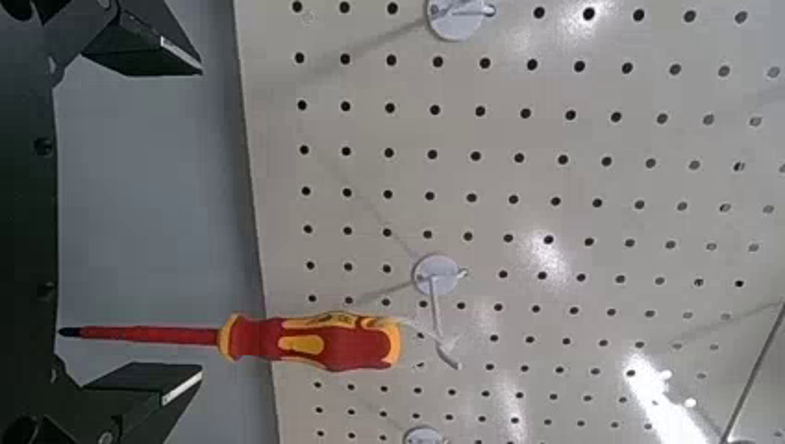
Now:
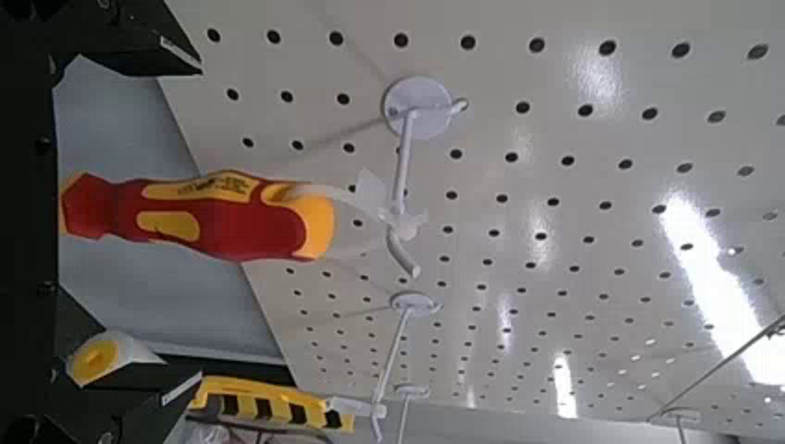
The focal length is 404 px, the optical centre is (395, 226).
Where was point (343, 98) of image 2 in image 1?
[387, 268]
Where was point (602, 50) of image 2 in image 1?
[546, 240]
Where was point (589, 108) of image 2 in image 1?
[544, 274]
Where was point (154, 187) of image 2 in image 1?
[289, 322]
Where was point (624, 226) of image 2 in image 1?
[583, 357]
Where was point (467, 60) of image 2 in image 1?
[467, 246]
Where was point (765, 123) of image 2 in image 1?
[649, 283]
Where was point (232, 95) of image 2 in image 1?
[310, 266]
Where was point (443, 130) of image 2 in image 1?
[453, 289]
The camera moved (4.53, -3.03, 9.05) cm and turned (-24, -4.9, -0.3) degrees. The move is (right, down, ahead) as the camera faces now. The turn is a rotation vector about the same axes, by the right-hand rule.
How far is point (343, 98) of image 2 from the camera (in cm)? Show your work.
Same point in image 1: (387, 268)
Lens distortion: small
Corrected for the turn = (387, 268) rotated by (24, 4.9, 0.3) degrees = (423, 94)
Disparity in x = 423 - 343 = 80 px
Pixels from centre = 423 - 395 = 28 px
Depth = (focal length * move right - pixels from centre * move ahead) / disparity = (404 * 4.53 - 28 * 9.05) / 80 = (1830.12 - 253.4) / 80 = 1576.72 / 80 = 19.7 cm
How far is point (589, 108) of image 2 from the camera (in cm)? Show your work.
Same point in image 1: (544, 274)
Lens distortion: small
Corrected for the turn = (544, 274) rotated by (24, 4.9, 0.3) degrees = (592, 100)
Disparity in y = 100 - 108 = -8 px, too small to triangulate
Estimated depth ≈ 18.7 cm
